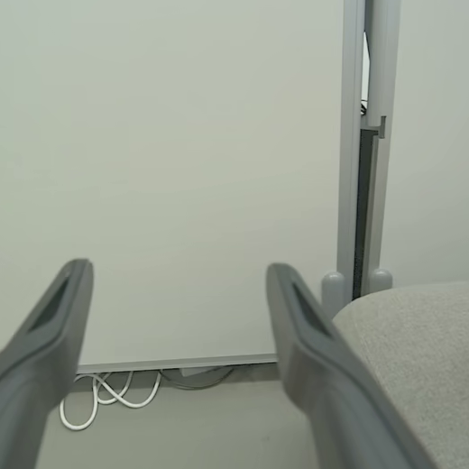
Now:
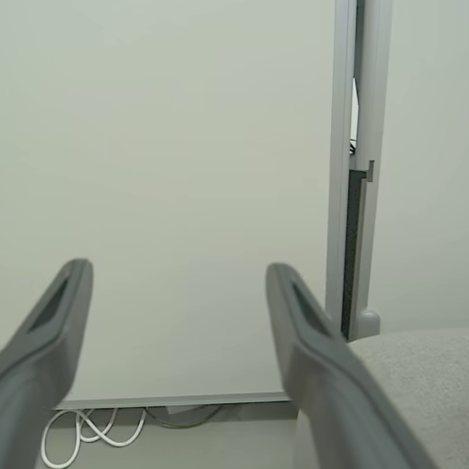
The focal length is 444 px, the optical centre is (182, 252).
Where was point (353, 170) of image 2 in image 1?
[364, 131]
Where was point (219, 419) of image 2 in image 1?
[233, 380]
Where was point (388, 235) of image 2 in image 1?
[400, 192]
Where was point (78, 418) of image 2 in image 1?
[95, 382]
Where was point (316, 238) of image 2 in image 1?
[327, 197]
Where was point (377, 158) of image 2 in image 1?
[389, 112]
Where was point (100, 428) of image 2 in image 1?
[117, 391]
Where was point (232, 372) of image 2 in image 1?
[245, 334]
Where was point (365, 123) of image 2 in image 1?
[377, 77]
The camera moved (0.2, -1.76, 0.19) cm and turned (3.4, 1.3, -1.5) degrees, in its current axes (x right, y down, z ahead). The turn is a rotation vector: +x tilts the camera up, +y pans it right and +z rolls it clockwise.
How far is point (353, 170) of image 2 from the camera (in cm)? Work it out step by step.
In image 1: (364, 131)
Lens distortion: small
Corrected for the turn = (364, 131) rotated by (-3.4, -1.3, 1.5) degrees = (353, 164)
Disparity in y = 164 - 170 = -6 px, too small to triangulate
Depth ~ 70.7 cm
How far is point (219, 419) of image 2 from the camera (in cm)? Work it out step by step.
In image 1: (233, 380)
Lens distortion: small
Corrected for the turn = (233, 380) rotated by (-3.4, -1.3, 1.5) degrees = (220, 410)
Disparity in y = 410 - 419 = -9 px, too small to triangulate
Depth ~ 89.9 cm
